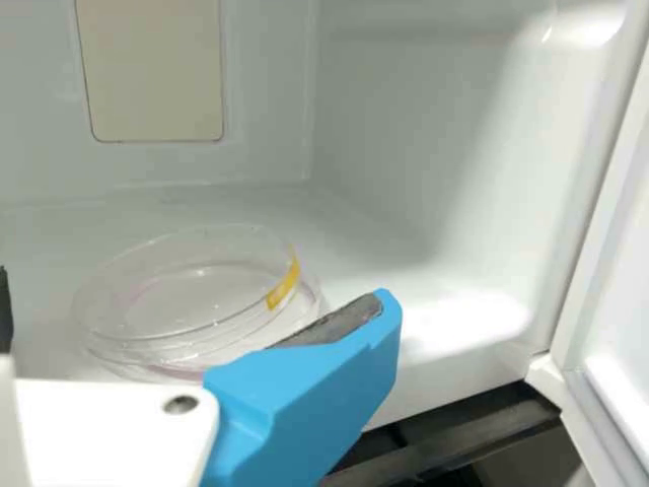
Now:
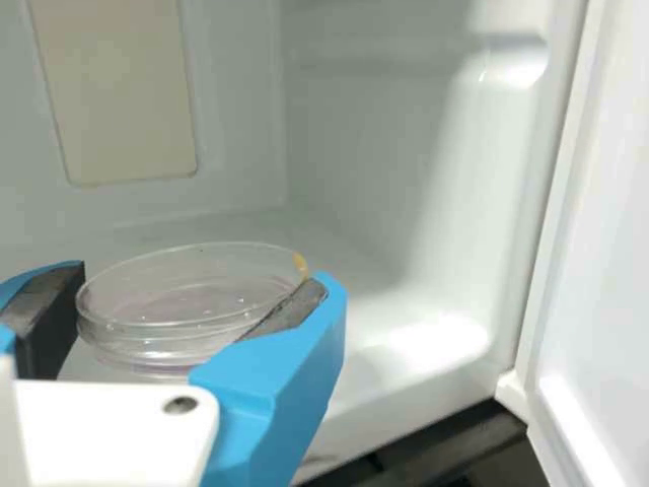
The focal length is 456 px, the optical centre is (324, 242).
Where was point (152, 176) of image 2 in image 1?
[176, 138]
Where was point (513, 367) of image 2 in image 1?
[548, 351]
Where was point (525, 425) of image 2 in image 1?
[559, 410]
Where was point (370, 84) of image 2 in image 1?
[414, 52]
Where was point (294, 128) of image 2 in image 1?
[324, 101]
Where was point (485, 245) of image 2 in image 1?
[532, 217]
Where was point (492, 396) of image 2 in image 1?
[522, 379]
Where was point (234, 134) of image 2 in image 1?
[263, 103]
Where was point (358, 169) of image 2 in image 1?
[392, 143]
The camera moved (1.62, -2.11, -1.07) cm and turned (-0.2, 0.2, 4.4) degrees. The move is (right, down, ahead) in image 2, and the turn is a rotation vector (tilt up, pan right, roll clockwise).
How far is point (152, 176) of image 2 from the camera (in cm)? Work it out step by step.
Same point in image 1: (176, 138)
Lens distortion: small
Without the rotation = (176, 138) rotated by (0.2, -0.2, -4.4) degrees = (167, 148)
Parallax in y = 148 - 176 = -28 px
Pixels from centre = 148 - 242 = -94 px
Depth = (focal length × move down - pixels from centre × move ahead) / parallax = (456 × (-2.11) - (-94) × (-1.07)) / (-28) = (-962.16 - 100.58) / (-28) = -1062.74 / (-28) = 38.0 cm
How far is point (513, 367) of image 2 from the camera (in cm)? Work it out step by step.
Same point in image 1: (548, 351)
Lens distortion: small
Without the rotation = (548, 351) rotated by (0.2, -0.2, -4.4) degrees = (553, 332)
Parallax in x = 553 - 513 = 40 px
Pixels from centre = 553 - 324 = 229 px
Depth = (focal length × move right - pixels from centre × move ahead) / parallax = (456 × 1.62 - 229 × (-1.07)) / 40 = (738.72 - (-245.03)) / 40 = 983.75 / 40 = 24.6 cm
